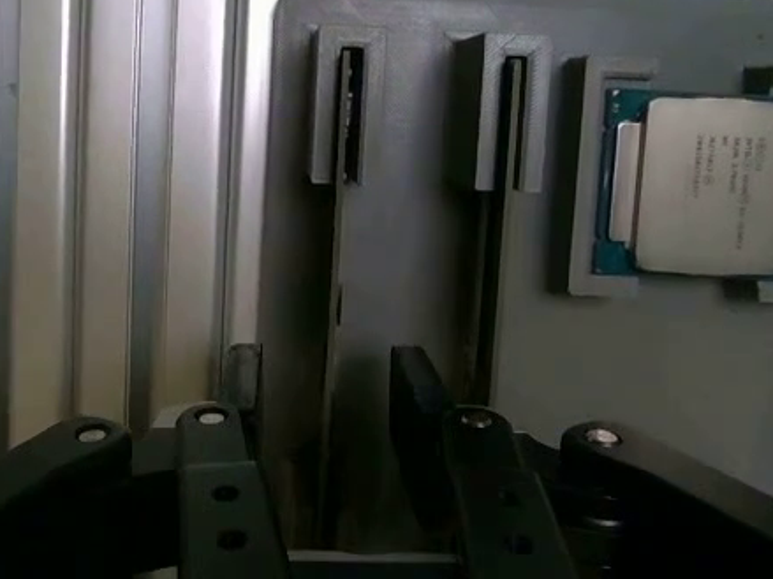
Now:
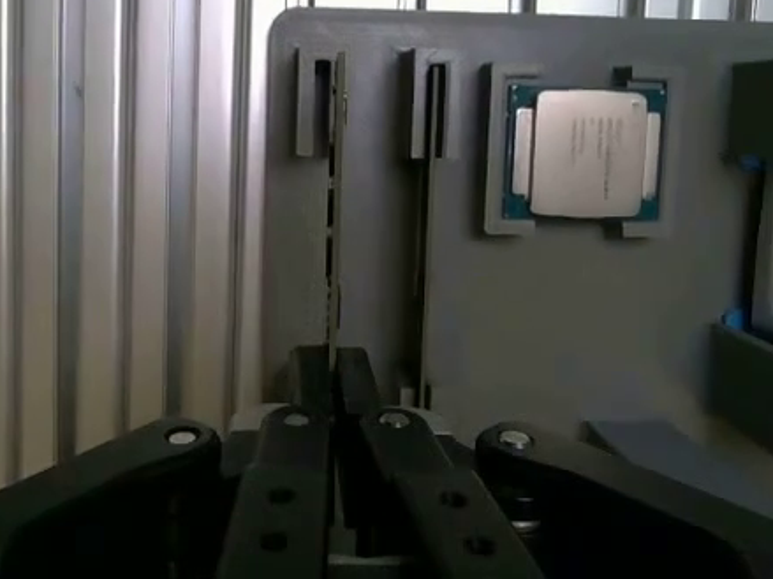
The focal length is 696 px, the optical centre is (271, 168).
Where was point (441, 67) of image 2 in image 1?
[522, 61]
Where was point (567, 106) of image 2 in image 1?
[690, 120]
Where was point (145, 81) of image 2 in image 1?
[102, 74]
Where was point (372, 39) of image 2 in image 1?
[417, 21]
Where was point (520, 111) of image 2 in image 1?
[623, 126]
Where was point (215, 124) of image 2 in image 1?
[197, 134]
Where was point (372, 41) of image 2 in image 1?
[417, 24]
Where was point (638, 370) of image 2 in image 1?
[767, 480]
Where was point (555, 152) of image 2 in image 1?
[671, 183]
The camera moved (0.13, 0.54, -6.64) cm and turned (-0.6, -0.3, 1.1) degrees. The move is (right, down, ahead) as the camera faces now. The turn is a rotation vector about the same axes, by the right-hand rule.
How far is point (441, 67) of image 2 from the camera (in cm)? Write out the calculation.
Match in image 1: (522, 61)
Lens distortion: small
Corrected for the turn = (522, 61) rotated by (0.6, 0.3, -1.1) degrees = (524, 48)
Parallax in x = 524 - 441 = 83 px
Pixels from centre = 524 - 271 = 253 px
Depth = (focal length * move right - pixels from centre * move ahead) / parallax = (696 * 0.13 - 253 * (-6.64)) / 83 = (90.48 - (-1679.92)) / 83 = 1770.4 / 83 = 21.3 cm
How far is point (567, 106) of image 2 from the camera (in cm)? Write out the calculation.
Match in image 1: (690, 120)
Lens distortion: small
Corrected for the turn = (690, 120) rotated by (0.6, 0.3, -1.1) degrees = (694, 104)
Parallax in x = 694 - 567 = 127 px
Pixels from centre = 694 - 271 = 423 px
Depth = (focal length * move right - pixels from centre * move ahead) / parallax = (696 * 0.13 - 423 * (-6.64)) / 127 = (90.48 - (-2808.72)) / 127 = 2899.2 / 127 = 22.8 cm
